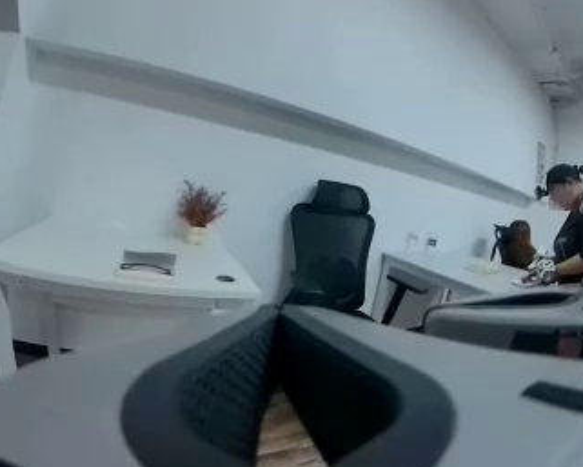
**Question:** Based on this photo, what's the distance between the spot @ <148, 264> and the point at <164, 119>? Roughly is fine. Don't use digits.
**Answer:** Seventy-one centimetres.

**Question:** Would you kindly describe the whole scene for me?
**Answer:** This is an office-like room with white walls and white desks, and a black chair with a headrest stands near the wall. On the right, a person in dark clothing and a dark cap is working at a desk. Dark gripper parts fill the lower middle of the view.

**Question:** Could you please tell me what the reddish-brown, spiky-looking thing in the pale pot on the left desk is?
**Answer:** A potted plant or dried arrangement

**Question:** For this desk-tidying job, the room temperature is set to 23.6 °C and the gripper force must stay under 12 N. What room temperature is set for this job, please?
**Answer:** 23.6 °C

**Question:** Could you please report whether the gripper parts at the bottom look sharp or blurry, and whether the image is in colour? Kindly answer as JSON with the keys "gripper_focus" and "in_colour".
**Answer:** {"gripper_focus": "blurry", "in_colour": true}

